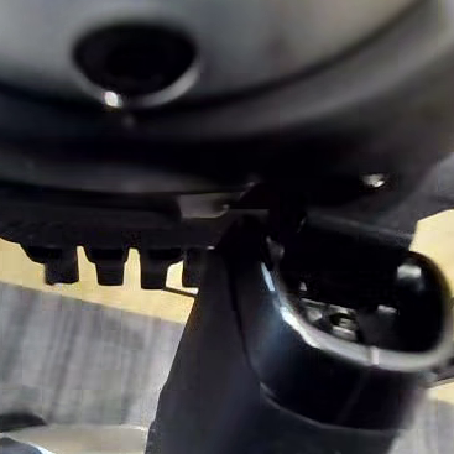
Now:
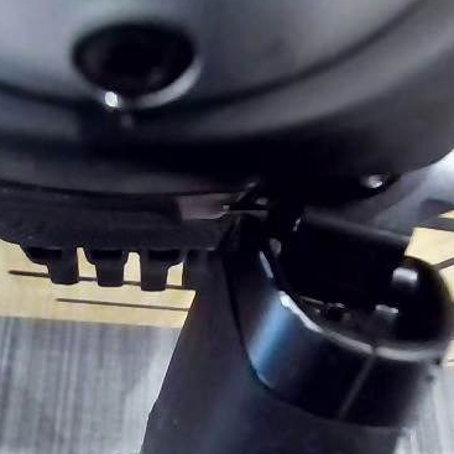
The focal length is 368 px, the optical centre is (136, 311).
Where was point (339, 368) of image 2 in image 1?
on the gripper
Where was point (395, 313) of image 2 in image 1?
on the gripper
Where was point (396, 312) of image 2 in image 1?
on the gripper
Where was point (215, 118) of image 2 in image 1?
on the gripper
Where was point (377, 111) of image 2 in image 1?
on the gripper
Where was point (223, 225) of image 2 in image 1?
on the gripper
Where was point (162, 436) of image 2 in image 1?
on the gripper
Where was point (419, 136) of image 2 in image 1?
on the gripper
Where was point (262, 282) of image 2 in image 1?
on the gripper
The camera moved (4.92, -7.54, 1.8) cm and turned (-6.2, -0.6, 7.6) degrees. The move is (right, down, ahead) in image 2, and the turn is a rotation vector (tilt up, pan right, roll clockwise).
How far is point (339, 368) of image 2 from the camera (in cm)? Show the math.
Same point in image 1: it moves with the camera, so can't triangulate
Depth ~ 4.9 cm
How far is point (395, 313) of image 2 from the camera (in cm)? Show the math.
Same point in image 1: it moves with the camera, so can't triangulate
Depth ~ 5.4 cm
